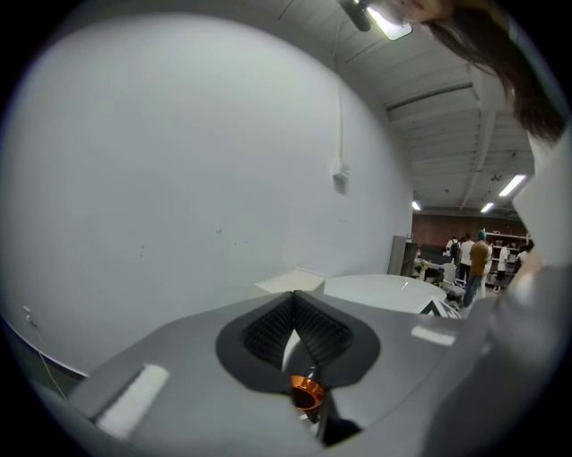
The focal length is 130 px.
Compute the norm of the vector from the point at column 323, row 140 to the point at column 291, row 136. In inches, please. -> 7.3 inches
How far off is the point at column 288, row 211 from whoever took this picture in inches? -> 20.2 inches
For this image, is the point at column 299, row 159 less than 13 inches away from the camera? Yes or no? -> No
